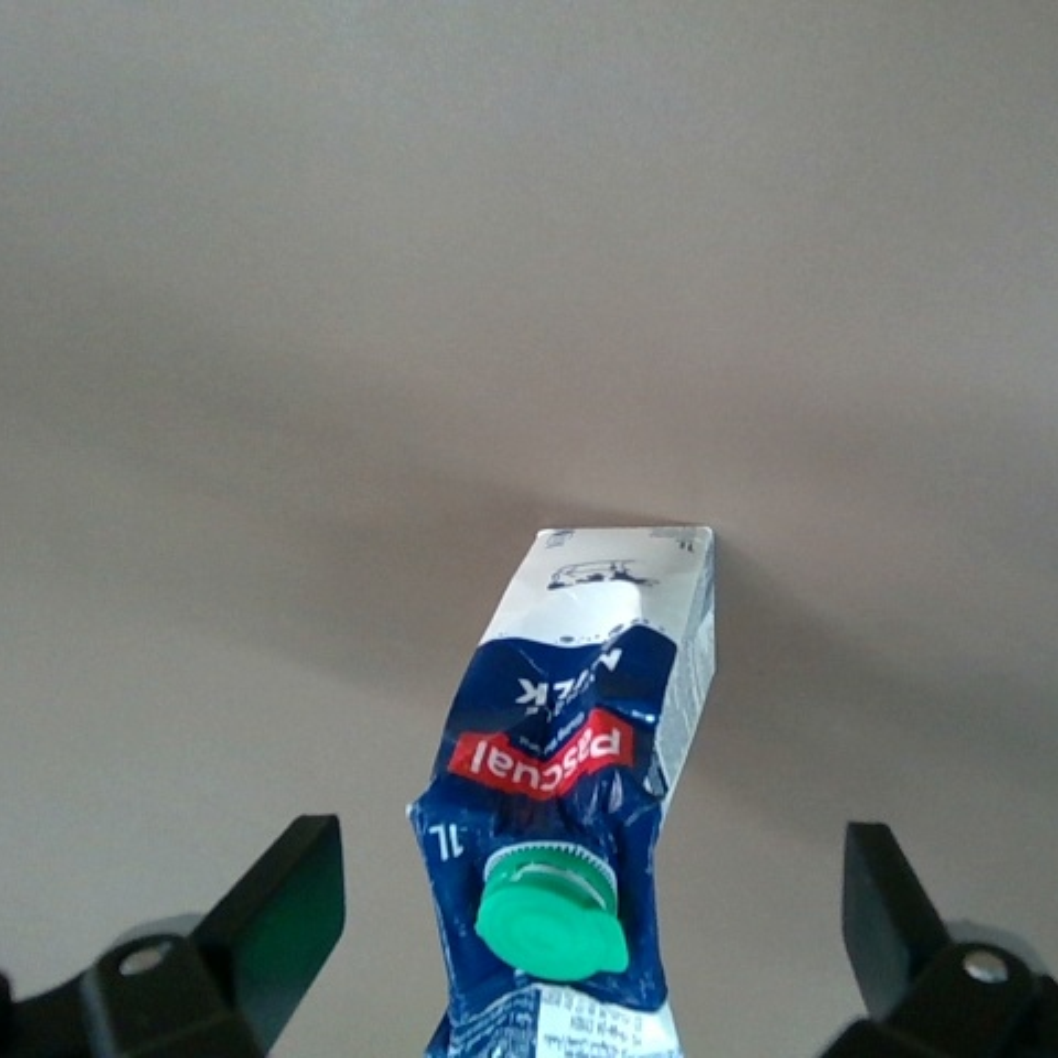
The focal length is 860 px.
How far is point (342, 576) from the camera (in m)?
0.383
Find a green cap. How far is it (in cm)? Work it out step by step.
Pixel: (547, 915)
Opposite edges: (479, 911), (616, 911)
Size in the image = 616 - 479 = 137 px
Physical size ≈ 3.0 cm
Depth = focal length * physical size / size in the image = 860 * 3.0 / 137 = 18.8 cm
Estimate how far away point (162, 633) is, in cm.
40.2
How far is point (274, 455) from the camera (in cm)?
36.4
